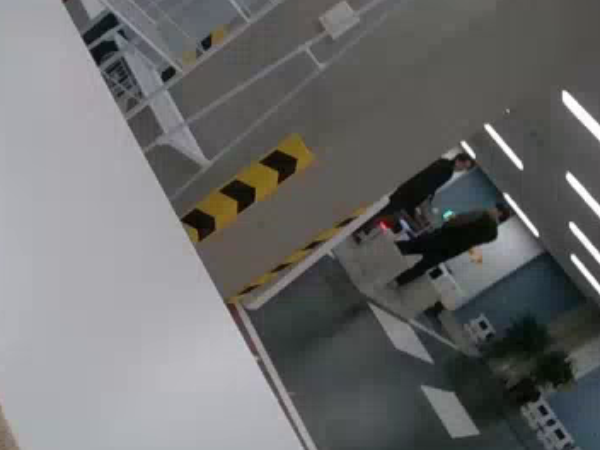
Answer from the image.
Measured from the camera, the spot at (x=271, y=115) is 2.49 metres away.
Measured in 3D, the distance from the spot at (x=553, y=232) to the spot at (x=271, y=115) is 6.69 metres.
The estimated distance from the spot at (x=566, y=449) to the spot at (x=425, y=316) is 2.91 metres.
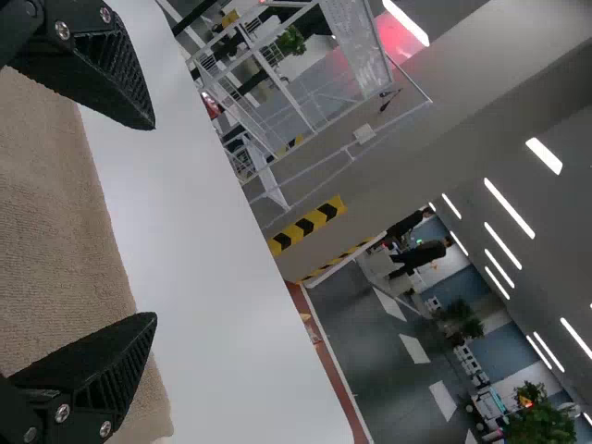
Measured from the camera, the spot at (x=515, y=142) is 2.67 metres away.
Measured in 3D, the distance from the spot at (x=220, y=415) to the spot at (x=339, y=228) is 2.38 metres.
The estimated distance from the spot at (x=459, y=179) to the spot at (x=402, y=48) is 1.19 metres.
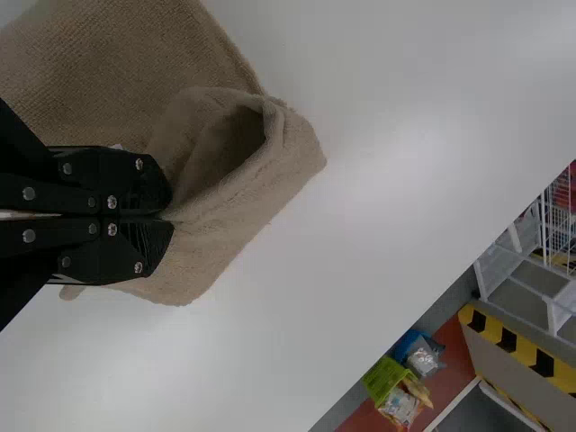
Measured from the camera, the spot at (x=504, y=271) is 2.07 metres away.
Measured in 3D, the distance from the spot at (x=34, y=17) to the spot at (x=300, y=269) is 0.32 metres.
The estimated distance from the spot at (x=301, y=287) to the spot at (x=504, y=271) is 2.08 metres.
